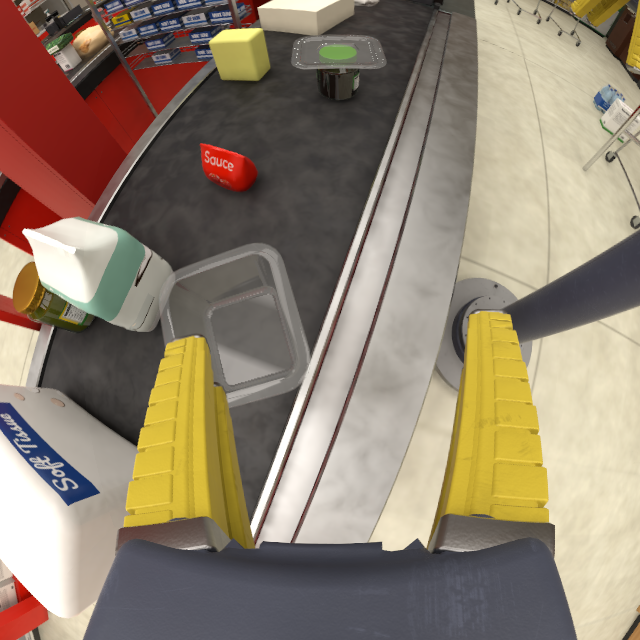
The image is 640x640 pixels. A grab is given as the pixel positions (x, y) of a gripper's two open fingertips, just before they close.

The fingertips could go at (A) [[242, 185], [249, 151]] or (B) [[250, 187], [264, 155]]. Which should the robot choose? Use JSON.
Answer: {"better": "A", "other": "slips"}

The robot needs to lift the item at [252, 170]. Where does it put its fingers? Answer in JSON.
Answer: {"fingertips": [[199, 176], [221, 146]]}

